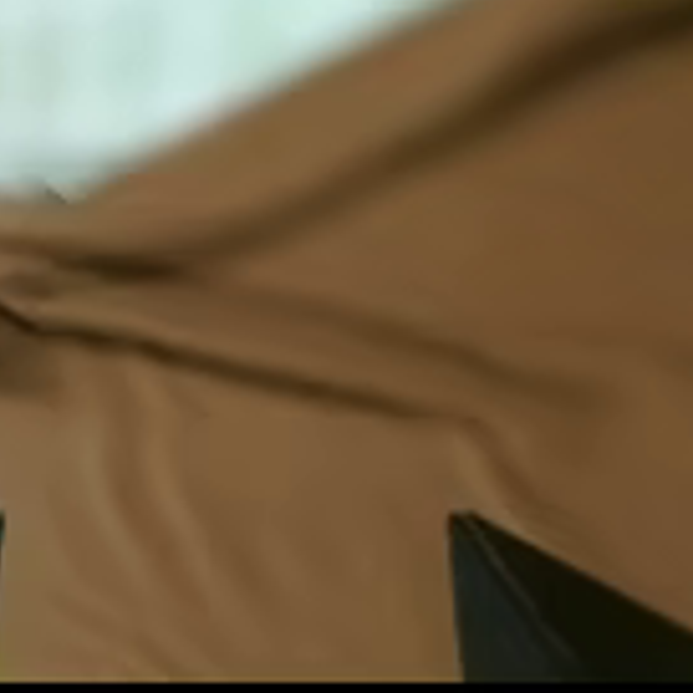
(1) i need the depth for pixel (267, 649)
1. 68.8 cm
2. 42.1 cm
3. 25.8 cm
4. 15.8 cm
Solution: 2.
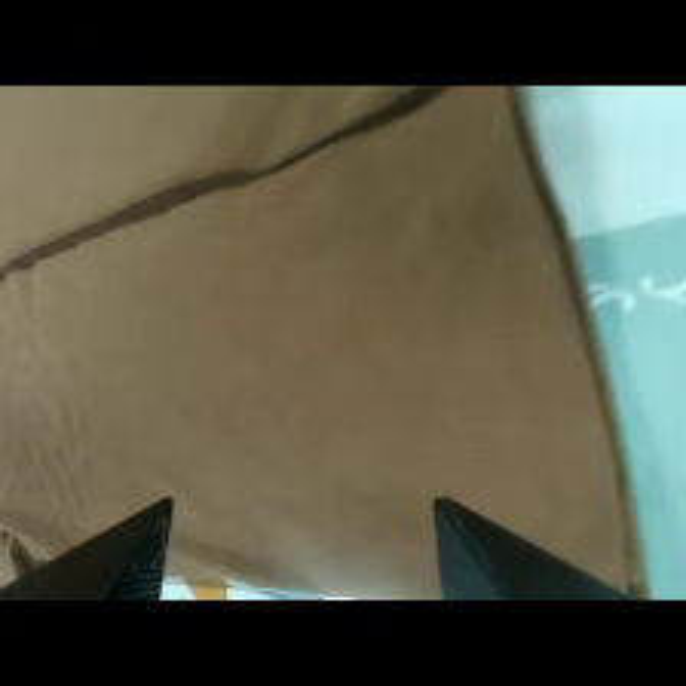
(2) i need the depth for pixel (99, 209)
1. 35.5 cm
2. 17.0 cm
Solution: 1.
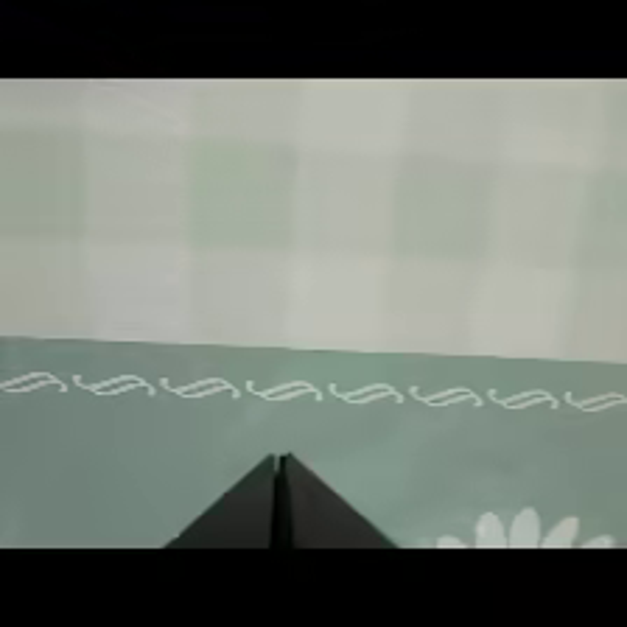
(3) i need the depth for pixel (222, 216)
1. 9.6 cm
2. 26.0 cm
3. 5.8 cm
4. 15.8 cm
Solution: 2.
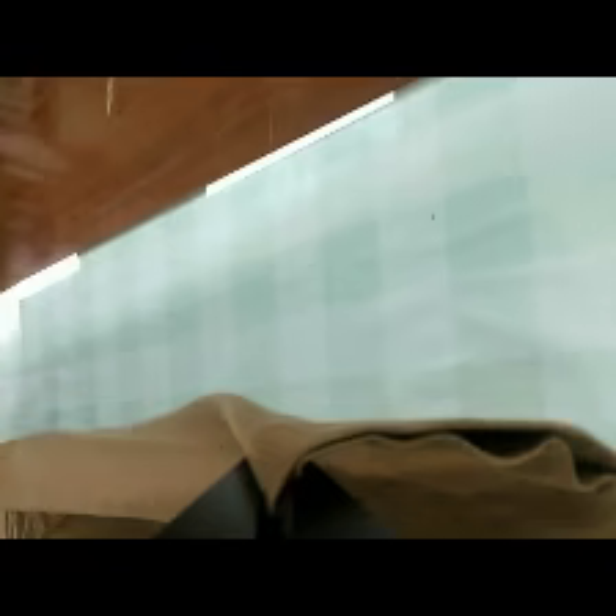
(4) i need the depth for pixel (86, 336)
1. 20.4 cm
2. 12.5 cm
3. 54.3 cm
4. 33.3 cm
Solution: 3.
